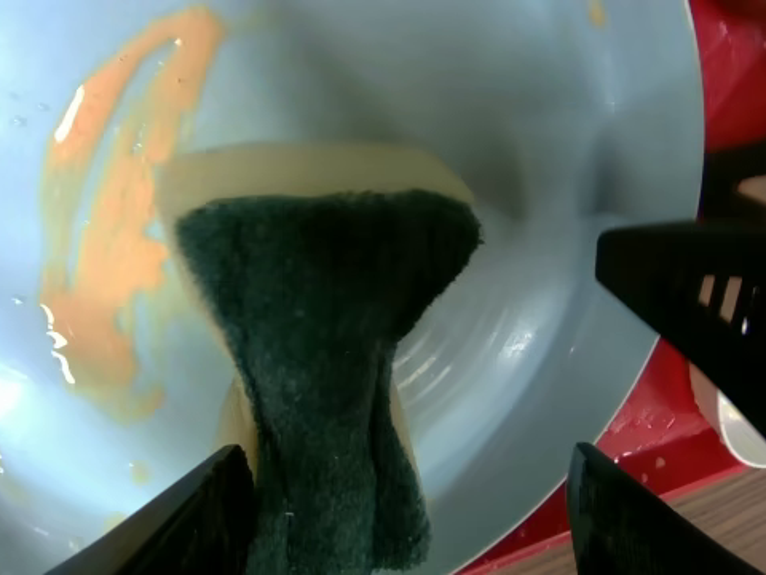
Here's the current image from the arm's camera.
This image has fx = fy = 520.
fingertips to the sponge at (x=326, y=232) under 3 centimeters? Nope.
